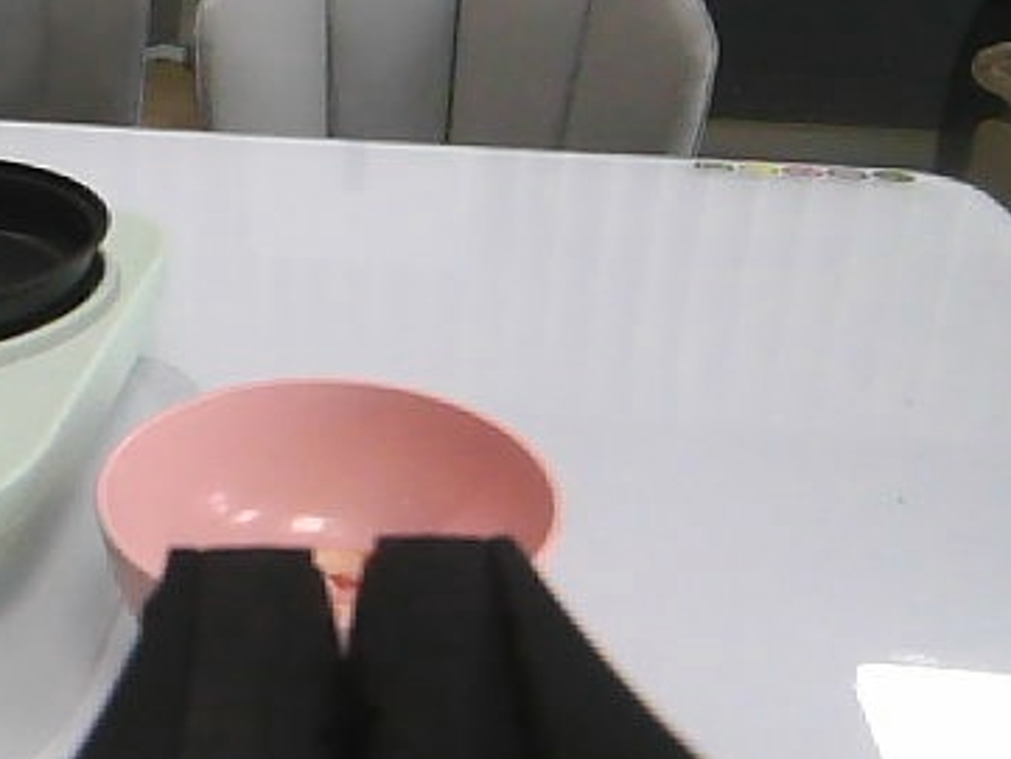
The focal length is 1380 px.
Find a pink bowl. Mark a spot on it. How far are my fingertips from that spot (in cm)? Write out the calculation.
Where the fingertips would meet: pixel (347, 648), depth ≈ 11.7 cm
Pink bowl: pixel (329, 469), depth ≈ 44.0 cm
Ahead = object depth − fingertip depth = 44.0 − 11.7 = 32.3 cm
Right of the fingertips ≈ 0.2 cm
Down from the fingertips ≈ 3.2 cm
Distance = √(ahead² + right² + down²) = √(32.3² + 0.2² + 3.2²) = 32.5 cm
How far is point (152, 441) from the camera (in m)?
0.414
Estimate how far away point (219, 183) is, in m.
0.826
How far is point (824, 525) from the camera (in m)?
0.496
